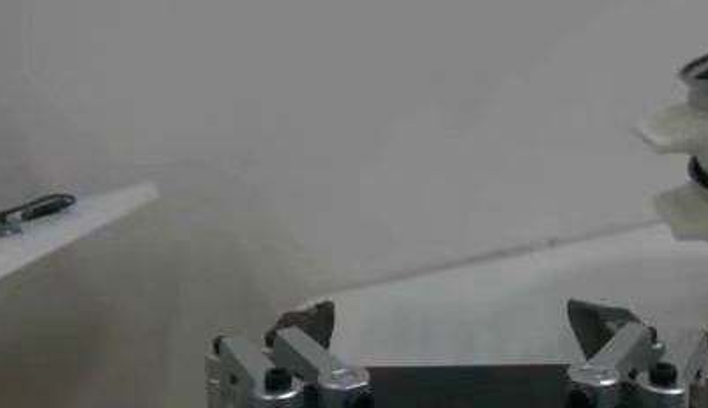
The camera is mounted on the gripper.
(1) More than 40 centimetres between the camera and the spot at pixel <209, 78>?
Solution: Yep
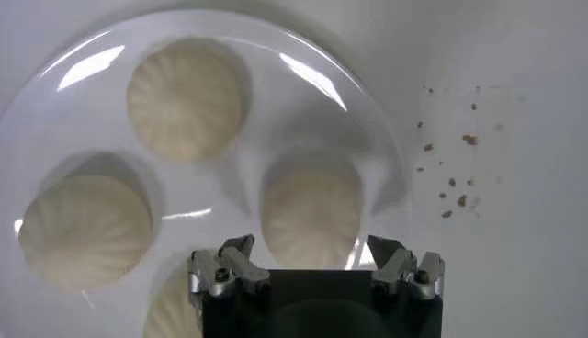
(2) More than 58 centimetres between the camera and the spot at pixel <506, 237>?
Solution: Nope
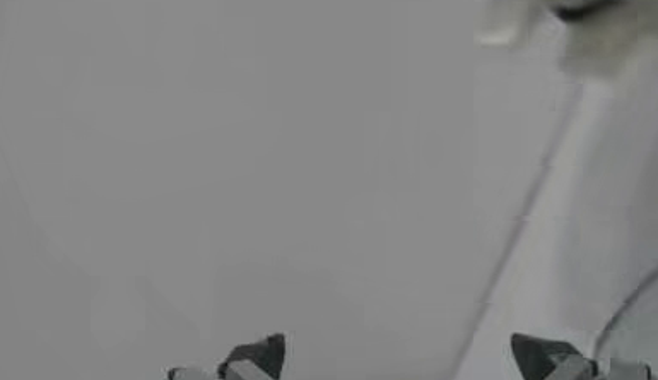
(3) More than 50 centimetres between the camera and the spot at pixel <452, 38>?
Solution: Yep
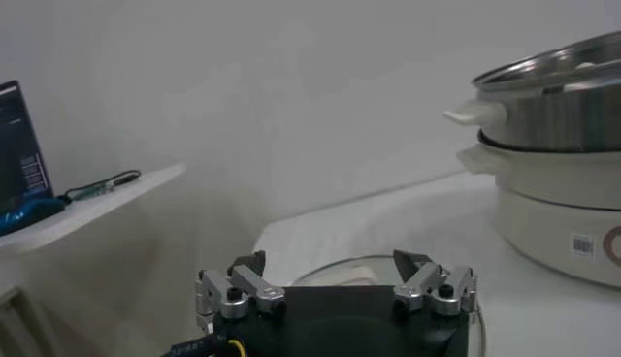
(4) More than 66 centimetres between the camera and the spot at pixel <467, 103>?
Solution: Nope
